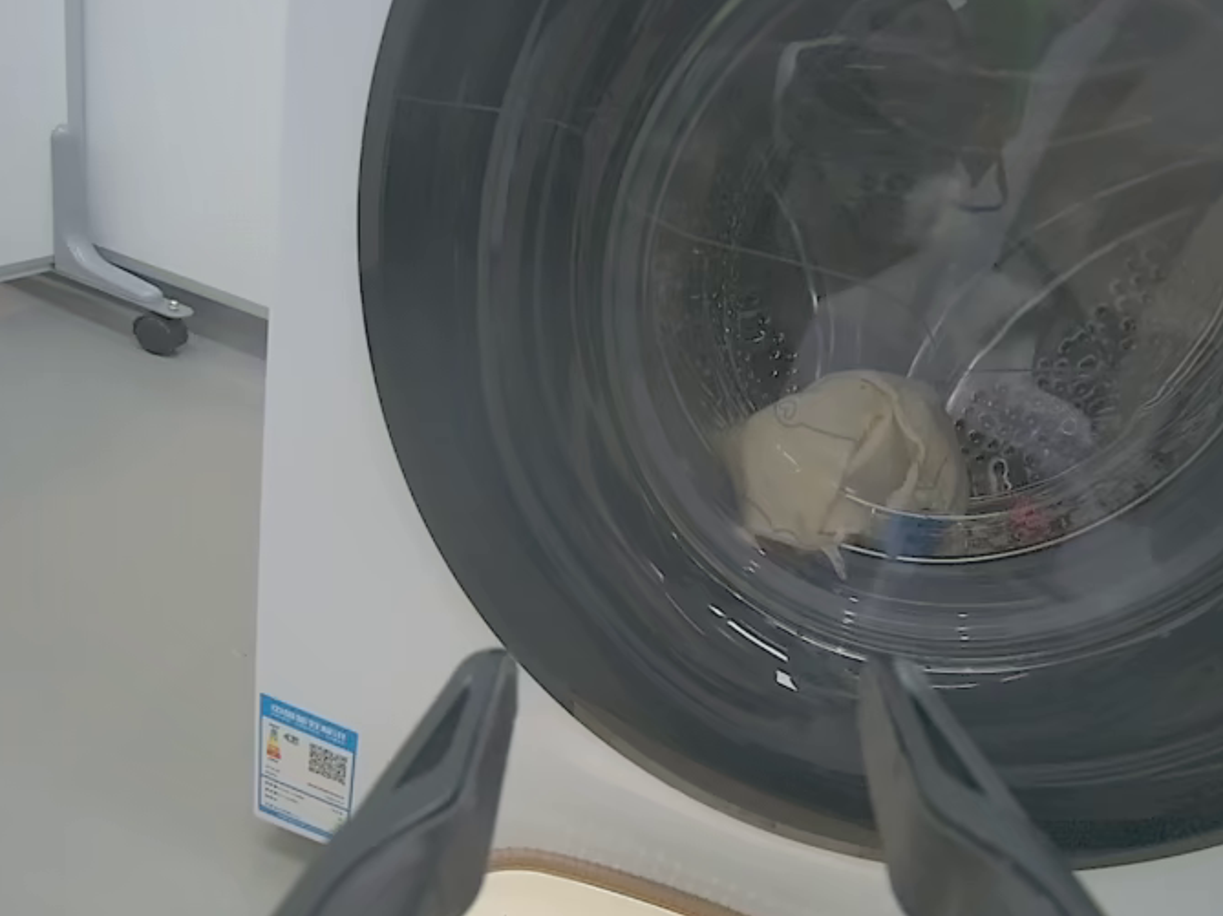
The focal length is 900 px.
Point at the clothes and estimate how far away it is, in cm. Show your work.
Pixel: (845, 454)
Endpoints: (742, 514), (949, 417)
Size in pixels = √((949 − 742)² + (514 − 417)²) = 229 px
Real size ≈ 10.9 cm
Depth = focal length × real size / size in pixels = 900 × 10.9 / 229 = 42.8 cm
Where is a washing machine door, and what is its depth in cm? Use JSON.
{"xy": [499, 423], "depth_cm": 39.1}
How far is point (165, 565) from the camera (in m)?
0.828
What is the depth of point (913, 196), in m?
0.364
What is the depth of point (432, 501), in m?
0.403
